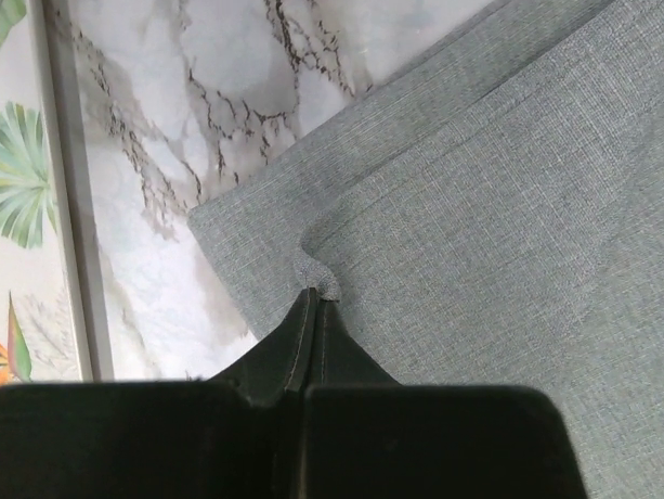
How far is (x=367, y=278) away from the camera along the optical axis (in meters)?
0.184

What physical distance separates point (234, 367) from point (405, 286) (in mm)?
109

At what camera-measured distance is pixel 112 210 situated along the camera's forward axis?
216mm

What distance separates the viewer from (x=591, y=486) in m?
0.186

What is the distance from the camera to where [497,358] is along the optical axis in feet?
0.594

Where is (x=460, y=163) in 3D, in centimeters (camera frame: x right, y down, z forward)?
(5.3, -3.5, 17.3)

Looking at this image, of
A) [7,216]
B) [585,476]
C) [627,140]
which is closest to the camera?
[627,140]

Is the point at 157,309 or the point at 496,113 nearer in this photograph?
the point at 496,113

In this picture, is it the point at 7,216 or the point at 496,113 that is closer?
the point at 496,113

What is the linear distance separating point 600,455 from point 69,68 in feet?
1.011

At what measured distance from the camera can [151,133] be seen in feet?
0.679

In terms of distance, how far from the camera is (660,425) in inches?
6.98

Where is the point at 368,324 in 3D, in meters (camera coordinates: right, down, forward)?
(0.016, 0.033, 0.186)

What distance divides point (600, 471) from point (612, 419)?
1.00 inches

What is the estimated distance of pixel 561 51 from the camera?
0.162m

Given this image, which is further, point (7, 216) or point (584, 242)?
point (7, 216)

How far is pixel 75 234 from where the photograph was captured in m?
0.221

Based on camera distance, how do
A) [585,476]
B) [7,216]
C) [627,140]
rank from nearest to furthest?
[627,140] < [585,476] < [7,216]

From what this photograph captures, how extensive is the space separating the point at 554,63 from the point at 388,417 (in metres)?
0.176

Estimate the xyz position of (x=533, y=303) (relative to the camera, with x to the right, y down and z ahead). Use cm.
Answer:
(8.5, 2.3, 17.6)

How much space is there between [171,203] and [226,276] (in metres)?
0.048

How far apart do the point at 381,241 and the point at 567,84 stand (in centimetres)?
9.5

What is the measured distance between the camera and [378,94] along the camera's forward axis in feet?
0.575
